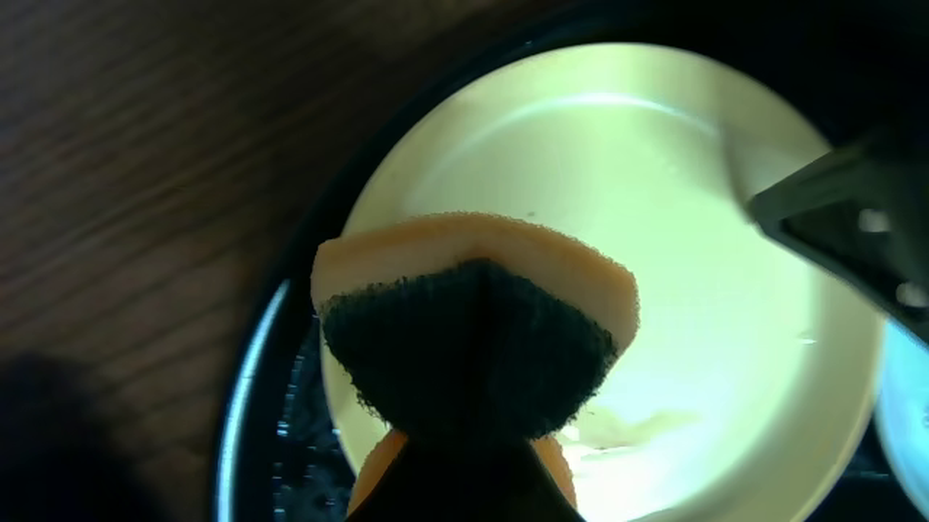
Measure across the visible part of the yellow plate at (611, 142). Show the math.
Actual size: about 18.4 cm
Edges: (489, 74), (833, 482)
Size in the image = sqrt((833 - 489)^2 + (482 - 74)^2) = 534 px
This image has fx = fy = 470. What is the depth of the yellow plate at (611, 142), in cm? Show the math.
Distance = focal length * actual size / size in the image = 470 * 18.4 / 534 = 16.2 cm
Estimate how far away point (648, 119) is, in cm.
16.3
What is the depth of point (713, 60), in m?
0.16
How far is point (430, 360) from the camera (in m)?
0.07
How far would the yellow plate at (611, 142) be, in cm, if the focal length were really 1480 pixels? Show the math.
Distance = focal length * actual size / size in the image = 1480 * 18.4 / 534 = 51.0 cm
